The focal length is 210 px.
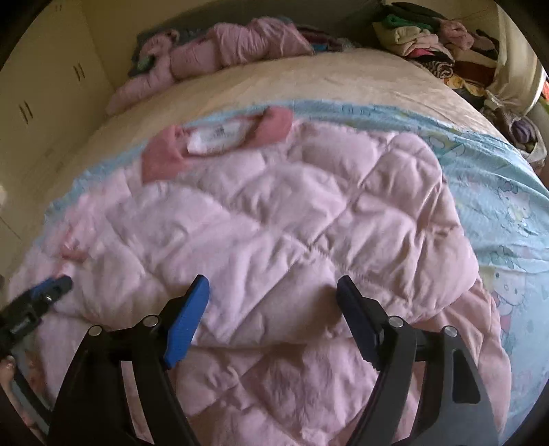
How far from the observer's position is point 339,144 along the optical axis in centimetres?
18.0

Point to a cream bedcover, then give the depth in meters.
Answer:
(309, 75), 0.537 meters

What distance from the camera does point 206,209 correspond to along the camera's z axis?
0.16 metres

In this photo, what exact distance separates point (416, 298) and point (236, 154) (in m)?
0.19

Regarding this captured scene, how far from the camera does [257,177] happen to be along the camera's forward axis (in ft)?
0.57

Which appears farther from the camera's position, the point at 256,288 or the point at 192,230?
the point at 192,230

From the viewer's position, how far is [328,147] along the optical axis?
179 millimetres

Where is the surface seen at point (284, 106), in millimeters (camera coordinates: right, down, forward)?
(22, -217, 342)

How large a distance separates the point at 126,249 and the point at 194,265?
0.07 meters

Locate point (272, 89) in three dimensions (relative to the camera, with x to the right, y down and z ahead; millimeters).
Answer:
(-1, -363, 478)

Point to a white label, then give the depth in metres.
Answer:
(213, 136), 0.292 metres

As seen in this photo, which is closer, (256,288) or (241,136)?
(256,288)

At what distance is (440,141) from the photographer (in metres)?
0.23

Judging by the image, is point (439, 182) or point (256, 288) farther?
point (439, 182)

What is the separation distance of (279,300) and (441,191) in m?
0.17

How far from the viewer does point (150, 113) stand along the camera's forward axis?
66.3 centimetres

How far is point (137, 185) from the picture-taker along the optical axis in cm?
25.6

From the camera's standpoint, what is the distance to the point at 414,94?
398 millimetres

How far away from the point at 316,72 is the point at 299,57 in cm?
37.1
